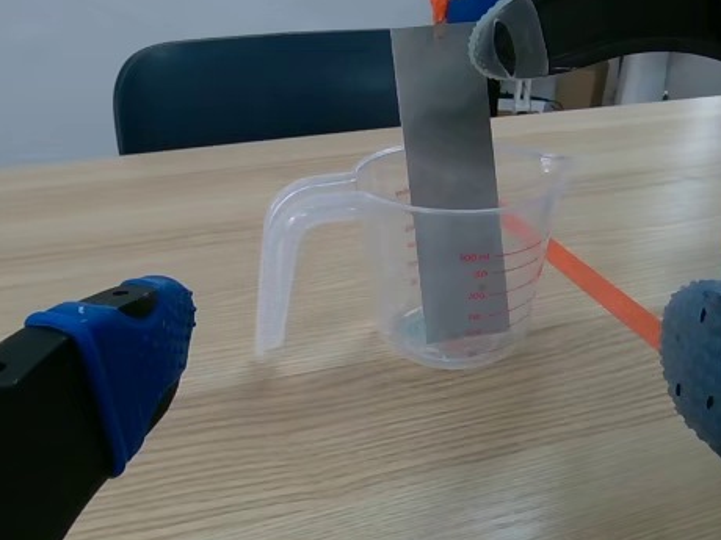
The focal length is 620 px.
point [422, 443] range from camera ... 24 centimetres
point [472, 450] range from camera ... 24 centimetres
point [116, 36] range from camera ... 119 centimetres
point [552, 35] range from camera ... 18 centimetres
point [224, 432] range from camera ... 25 centimetres
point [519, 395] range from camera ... 27 centimetres
